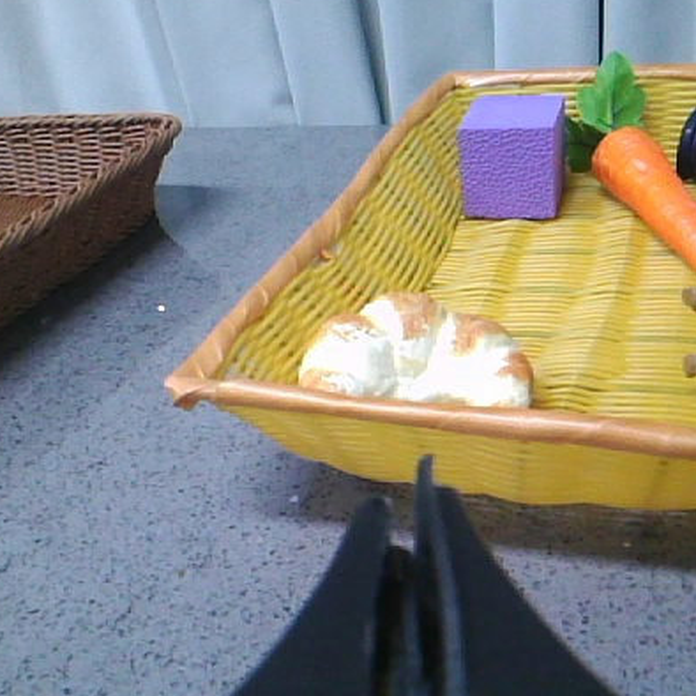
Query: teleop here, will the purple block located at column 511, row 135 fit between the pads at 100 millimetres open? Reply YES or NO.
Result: YES
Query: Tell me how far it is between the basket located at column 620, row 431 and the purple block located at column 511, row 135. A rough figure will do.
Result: 282 millimetres
